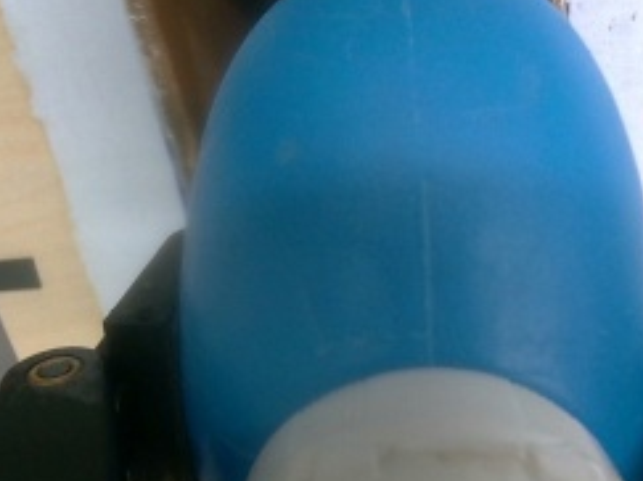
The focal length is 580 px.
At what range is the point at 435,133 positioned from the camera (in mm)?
68

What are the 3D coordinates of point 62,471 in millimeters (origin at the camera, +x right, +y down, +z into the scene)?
(-26, 23, 57)

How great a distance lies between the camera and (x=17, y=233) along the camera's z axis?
14.05 inches

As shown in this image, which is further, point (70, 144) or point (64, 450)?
point (70, 144)

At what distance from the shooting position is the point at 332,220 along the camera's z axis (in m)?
0.07

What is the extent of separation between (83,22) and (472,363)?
30.2 centimetres

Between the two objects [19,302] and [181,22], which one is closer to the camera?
[181,22]

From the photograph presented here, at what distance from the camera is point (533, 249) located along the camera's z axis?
66 millimetres

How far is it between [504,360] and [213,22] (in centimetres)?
16.5

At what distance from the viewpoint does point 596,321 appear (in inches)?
2.63

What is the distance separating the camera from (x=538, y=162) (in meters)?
0.07

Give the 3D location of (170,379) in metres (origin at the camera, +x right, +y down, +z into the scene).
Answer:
(-0.020, 0.019, 0.078)

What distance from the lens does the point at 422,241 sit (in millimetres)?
66

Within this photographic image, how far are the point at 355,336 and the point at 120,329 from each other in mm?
33

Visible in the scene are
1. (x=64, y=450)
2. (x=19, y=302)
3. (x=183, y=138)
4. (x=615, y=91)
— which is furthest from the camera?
(x=19, y=302)

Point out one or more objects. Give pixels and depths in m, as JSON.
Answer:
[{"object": "bottle", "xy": [422, 204], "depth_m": 0.066}]

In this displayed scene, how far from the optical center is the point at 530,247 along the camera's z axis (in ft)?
0.22
